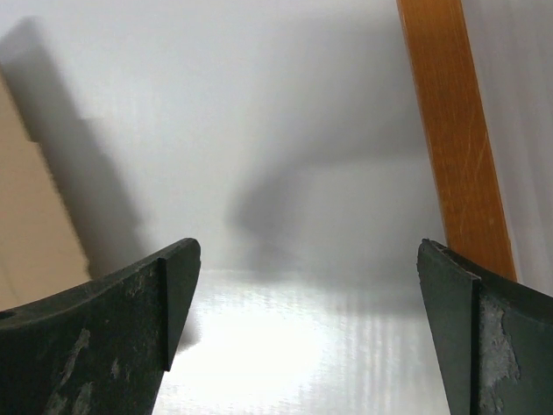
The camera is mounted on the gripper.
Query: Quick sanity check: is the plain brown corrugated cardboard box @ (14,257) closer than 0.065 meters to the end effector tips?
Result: No.
